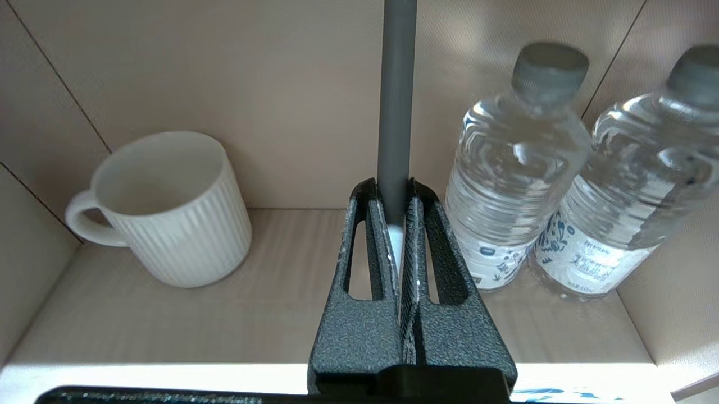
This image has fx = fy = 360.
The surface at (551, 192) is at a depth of 0.205 metres.
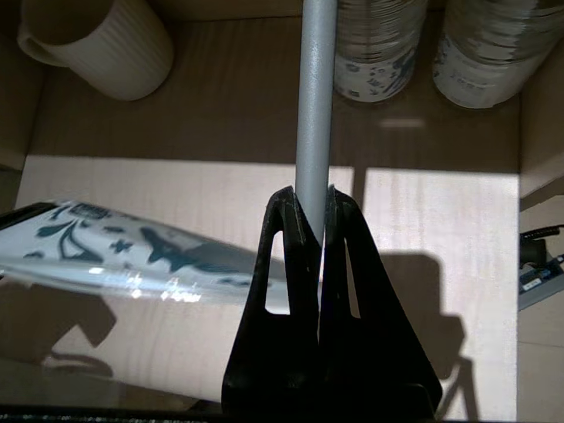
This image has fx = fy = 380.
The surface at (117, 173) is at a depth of 0.391 metres.
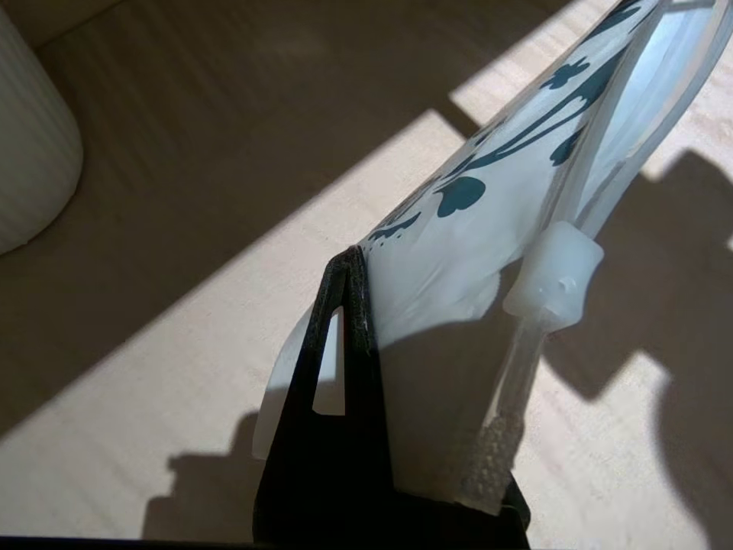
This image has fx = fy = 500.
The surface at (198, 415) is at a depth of 0.176 metres.
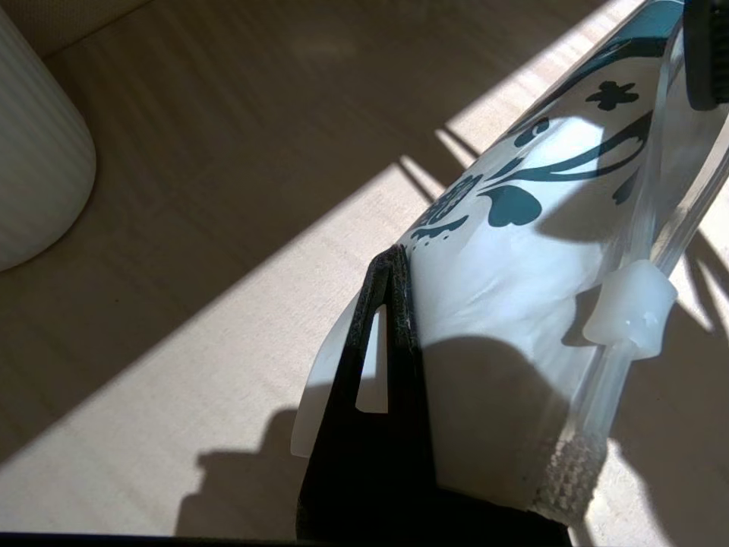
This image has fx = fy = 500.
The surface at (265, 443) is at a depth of 0.176 metres.
